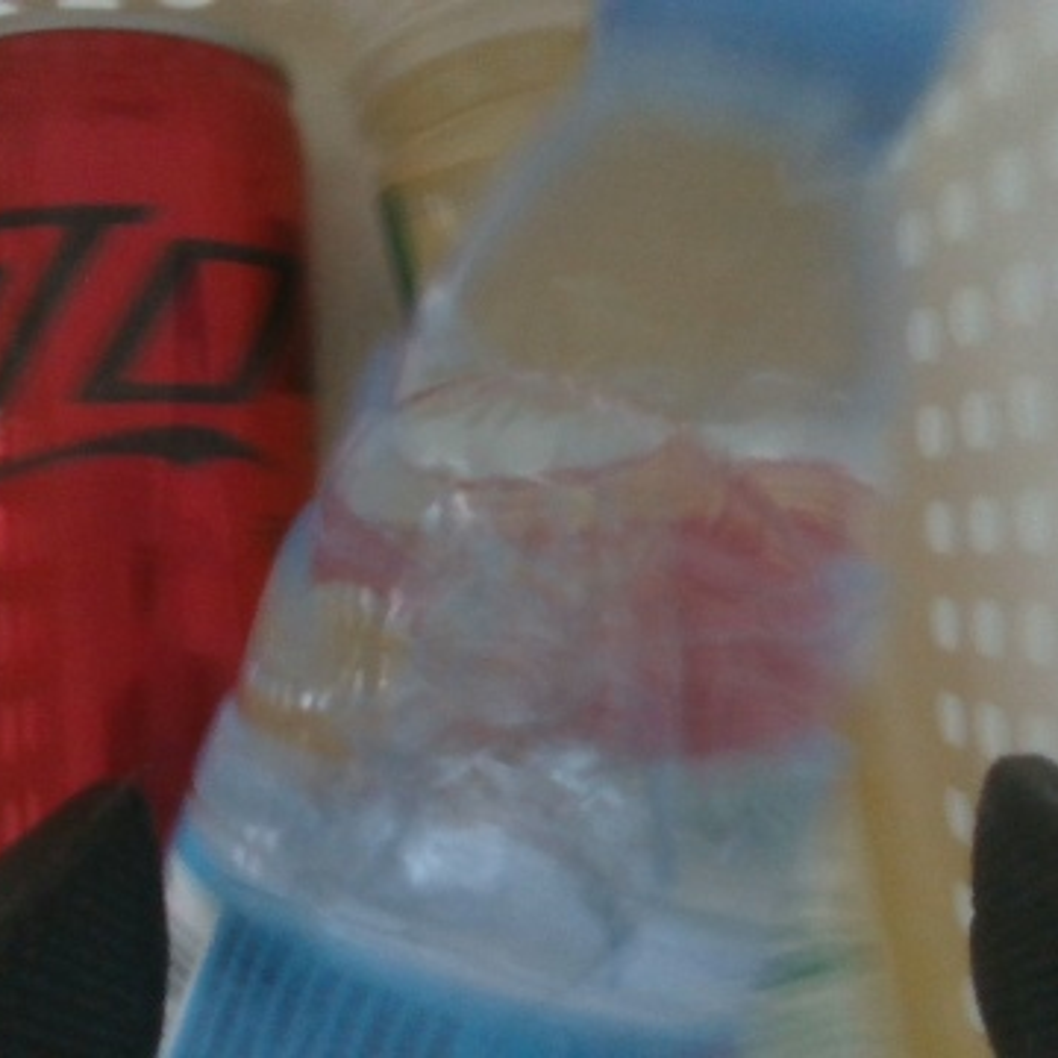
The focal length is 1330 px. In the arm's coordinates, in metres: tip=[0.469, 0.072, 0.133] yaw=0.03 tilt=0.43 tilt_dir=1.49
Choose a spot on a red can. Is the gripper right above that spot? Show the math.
Red can: pixel (110, 442)
Going straight down, the gripper lands at: (545, 773)
Offset right in the picture ≈ -0.058 m
Offset up in the picture ≈ 0.047 m
Picture right, in the arm's axes = (cos(yaw), sin(yaw)) = (cos(0.03), sin(0.03)) = (1.000, 0.030)
Picture up, in the arm's axes = (-sin(yaw), cos(yaw)) = (-0.030, 1.000)
Move = offset right × picture right + offset up × picture up = -0.058 × (1.000, 0.030) + 0.047 × (-0.030, 1.000) = (-0.059, 0.045) m
New position = tip + move = (0.469, 0.072) + (-0.059, 0.045) = (0.410, 0.117) m
Length of the move = √((-0.059)² + 0.045²) = 0.074 m
Lined up (within 0.02 m)? 0.074 ≥ 0.02, so no
